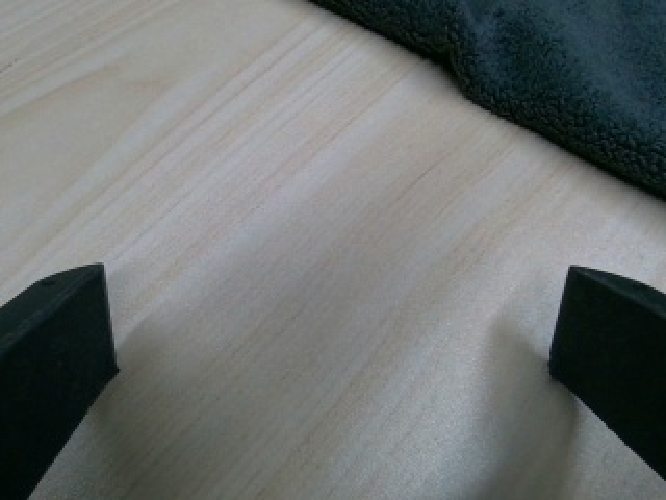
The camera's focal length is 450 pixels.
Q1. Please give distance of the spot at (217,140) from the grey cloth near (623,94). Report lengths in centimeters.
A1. 10.9 cm

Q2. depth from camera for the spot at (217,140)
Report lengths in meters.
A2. 0.122 m

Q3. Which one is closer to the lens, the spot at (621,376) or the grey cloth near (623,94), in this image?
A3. the spot at (621,376)

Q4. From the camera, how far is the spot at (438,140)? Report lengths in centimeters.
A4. 12.8 cm

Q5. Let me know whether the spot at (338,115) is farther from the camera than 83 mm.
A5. yep

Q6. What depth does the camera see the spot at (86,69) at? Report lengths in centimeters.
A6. 13.0 cm

